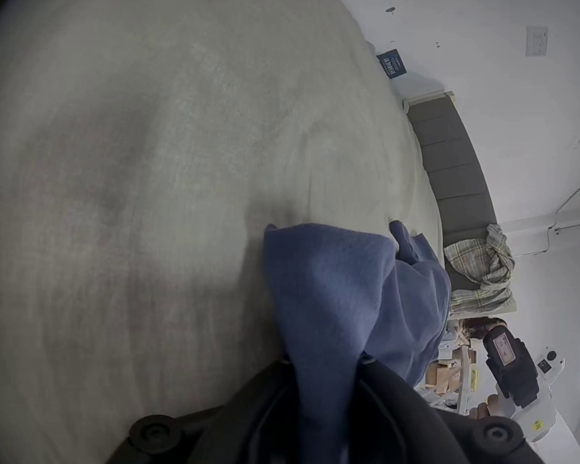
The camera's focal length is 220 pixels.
what depth is the spot at (460, 290) at
I need it in inches. Number only. 26.5
what depth is the spot at (419, 147) at
I need it in inches. Number only. 36.9
what depth is the spot at (357, 106) at
I need it in inches. Number only. 9.4
what depth is the spot at (256, 75) at
I need it in inches. Number only. 4.0
what depth is the spot at (495, 332) at
I need it in inches. Number only. 6.1
what depth is the spot at (346, 95) at
I need it in inches. Number only. 8.4
